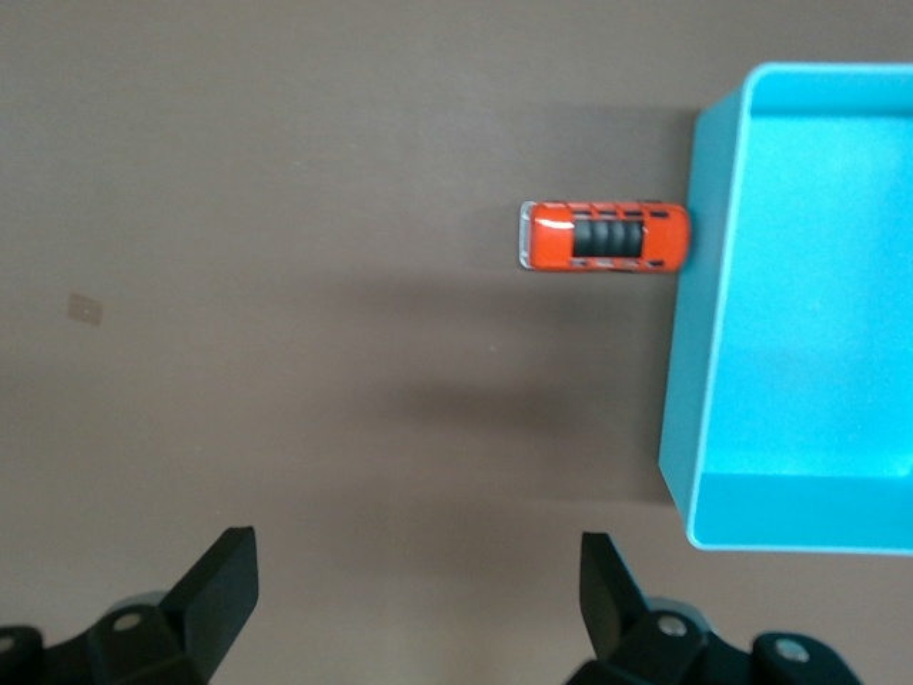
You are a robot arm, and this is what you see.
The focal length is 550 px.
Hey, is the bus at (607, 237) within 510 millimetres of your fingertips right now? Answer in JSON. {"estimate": true}
